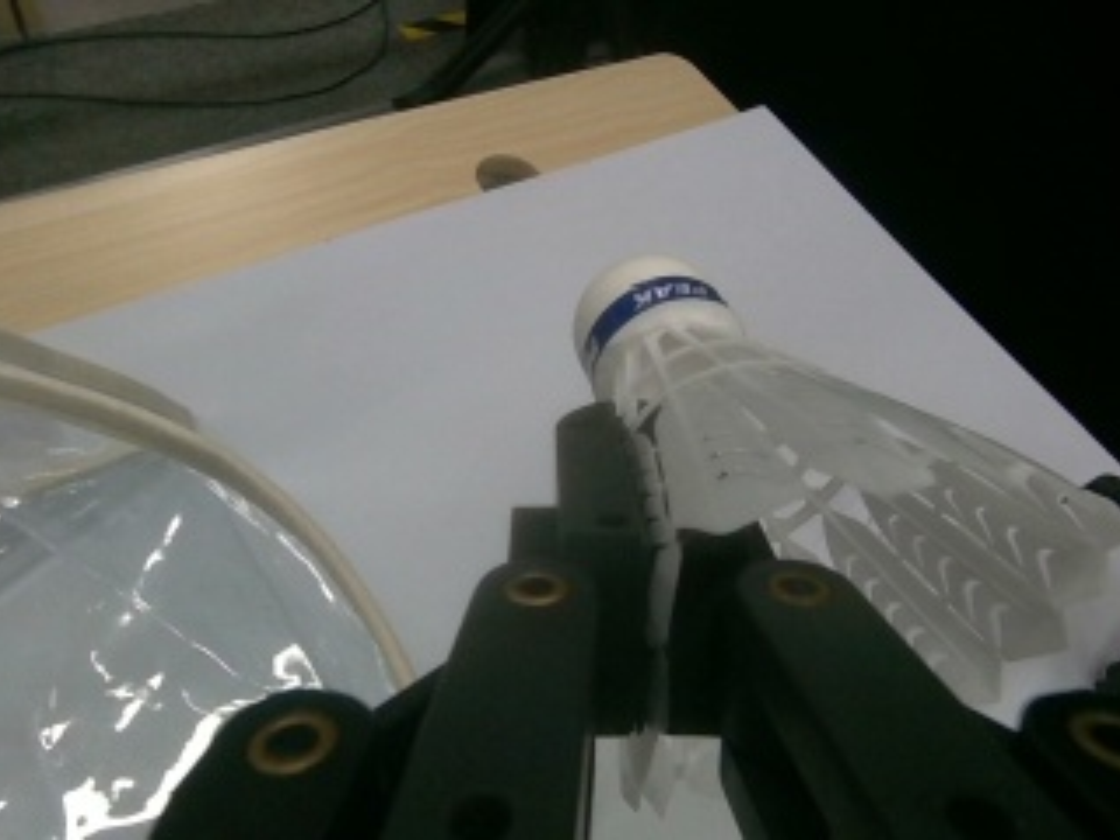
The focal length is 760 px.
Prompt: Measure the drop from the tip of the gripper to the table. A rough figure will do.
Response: To bring its tips level with the table, the hand must descend 0.29 metres.

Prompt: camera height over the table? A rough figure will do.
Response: The lens's height over the table is 0.38 metres.

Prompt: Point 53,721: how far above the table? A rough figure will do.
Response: Measured up from the table, point 53,721 is at 0.03 metres.

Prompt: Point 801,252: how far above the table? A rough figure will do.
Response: Relative to the table, the height of point 801,252 is 0.03 metres.

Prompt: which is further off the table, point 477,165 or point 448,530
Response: The one that's higher is point 448,530.

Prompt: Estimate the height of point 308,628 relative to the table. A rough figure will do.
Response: Point 308,628 is 0.03 metres above the table.

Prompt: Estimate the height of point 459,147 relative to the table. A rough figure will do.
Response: Relative to the table, the height of point 459,147 is 0.00 metres.

